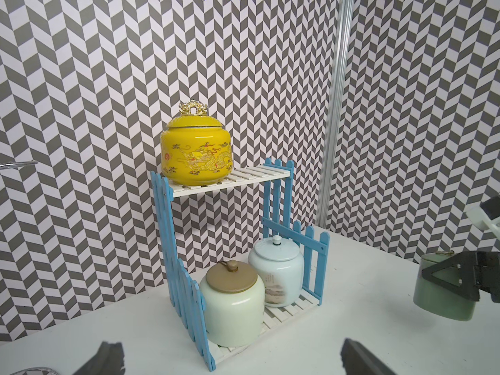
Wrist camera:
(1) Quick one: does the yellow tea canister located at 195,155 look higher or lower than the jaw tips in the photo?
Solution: The yellow tea canister located at 195,155 is higher in the photo.
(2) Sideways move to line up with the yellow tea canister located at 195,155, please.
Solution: 4.0 cm to the left, roughly.
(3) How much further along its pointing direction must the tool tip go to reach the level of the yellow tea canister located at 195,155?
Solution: Something like 31.4 cm.
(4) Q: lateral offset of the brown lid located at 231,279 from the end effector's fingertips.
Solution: I'd say 2.0 cm to the right.
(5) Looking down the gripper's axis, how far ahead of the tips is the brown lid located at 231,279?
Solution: 26.6 cm along the approach axis.
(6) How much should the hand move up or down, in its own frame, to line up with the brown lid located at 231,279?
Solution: It's 19.6 cm down.
